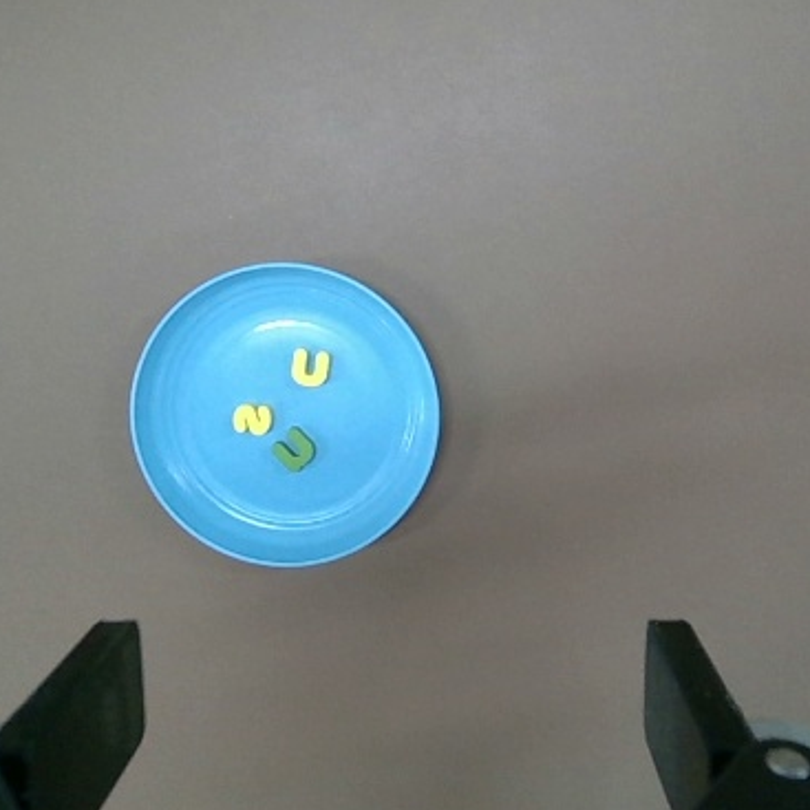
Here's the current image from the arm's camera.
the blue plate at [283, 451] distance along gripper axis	39 cm
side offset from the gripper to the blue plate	left: 10 cm
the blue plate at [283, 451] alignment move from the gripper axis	left: 10 cm; down: 6 cm
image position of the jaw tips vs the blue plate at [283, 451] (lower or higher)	lower
